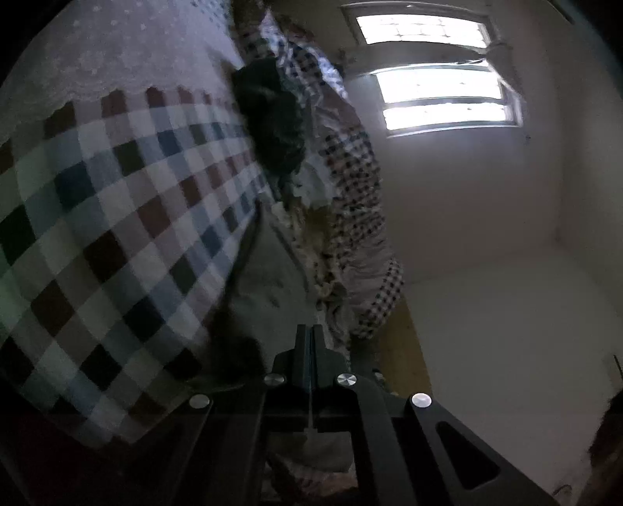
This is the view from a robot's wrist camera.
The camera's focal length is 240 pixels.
<question>Distance from camera to the checked quilt at pixel (x=358, y=194): does it exceed 2.3 m?</question>
<answer>no</answer>
<question>Distance from camera to the spot at (x=356, y=290): does it exceed 0.5 m?</question>
<answer>yes</answer>
<question>Distance from camera to the spot at (x=180, y=326): does it exceed 0.3 m?</question>
<answer>no</answer>
<question>Distance from camera to the spot at (x=471, y=140): does it exceed 0.5 m?</question>
<answer>yes</answer>
<question>Distance from camera to the dark green garment at pixel (x=269, y=288): does it exceed 0.46 m?</question>
<answer>no</answer>
<question>Distance from camera to the spot at (x=390, y=339): does it exceed 2 m?</question>
<answer>no</answer>
<question>Camera-to-checked bedspread at pixel (x=117, y=218) range? In meters, please. Roughly is fine. Reply in plain English.</question>
<answer>Around 0.12 m.</answer>
<question>I want to know how far the spot at (x=486, y=194) is from the camera. In meters, please. Roughly is fine. Reply in plain English.</question>
<answer>Looks like 1.35 m.</answer>
